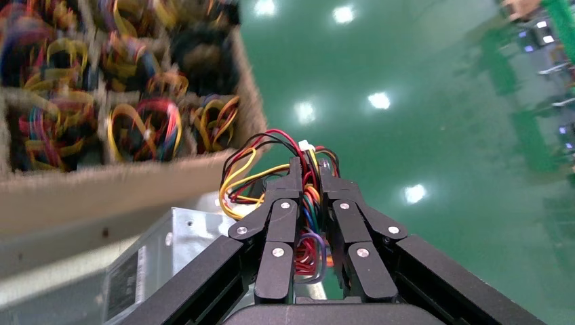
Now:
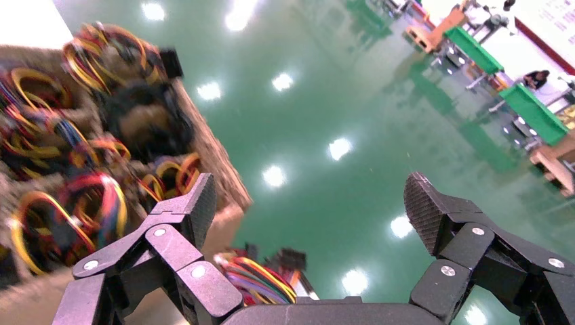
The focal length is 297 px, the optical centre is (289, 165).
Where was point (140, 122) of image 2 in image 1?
[198, 58]
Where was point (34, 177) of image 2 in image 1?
[119, 87]
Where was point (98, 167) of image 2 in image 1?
[165, 95]
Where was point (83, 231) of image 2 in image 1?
[151, 139]
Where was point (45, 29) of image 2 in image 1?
out of view
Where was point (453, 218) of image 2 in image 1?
on the gripper
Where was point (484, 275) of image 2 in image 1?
on the gripper
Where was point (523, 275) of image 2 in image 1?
on the gripper
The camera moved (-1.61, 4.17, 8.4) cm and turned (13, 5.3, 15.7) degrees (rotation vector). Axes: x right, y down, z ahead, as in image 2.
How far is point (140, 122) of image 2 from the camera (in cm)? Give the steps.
In image 1: (198, 58)
Lens distortion: small
With the camera's turn undone = (198, 58) rotated by (-13, -5.3, -15.7) degrees = (155, 158)
Parallax in y = 158 − 122 = 36 px
Pixels from centre = 158 − 165 = -7 px
Depth = (focal length × move down − pixels from centre × move ahead) ÷ parallax = (297 × 4.17 − (-7) × 8.4) ÷ 36 = (1238.49 − (-58.8)) ÷ 36 = 1297.29 ÷ 36 = 36.0 cm
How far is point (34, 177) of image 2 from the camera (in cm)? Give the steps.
In image 1: (119, 87)
Lens distortion: small
With the camera's turn undone = (119, 87) rotated by (-13, -5.3, -15.7) degrees = (77, 207)
Parallax in x = 77 − 34 = 43 px
Pixels from centre = 77 − 289 = -212 px
Depth = (focal length × move right − pixels from centre × move ahead) ÷ parallax = (297 × (-1.61) − (-212) × 8.4) ÷ 43 = (-478.17 − (-1780.8)) ÷ 43 = 1302.63 ÷ 43 = 30.3 cm
